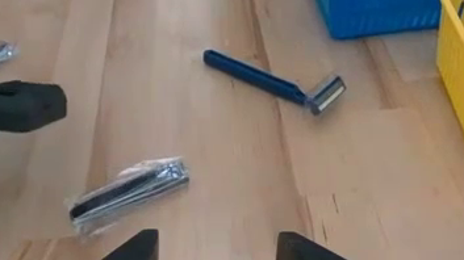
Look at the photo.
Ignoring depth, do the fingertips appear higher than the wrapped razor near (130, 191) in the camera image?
No.
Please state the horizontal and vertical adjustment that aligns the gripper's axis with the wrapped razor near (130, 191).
The gripper should go 4.6 cm left and 5.0 cm down.
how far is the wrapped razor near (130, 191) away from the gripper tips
About 17.0 cm from the wrapped razor near (130, 191).
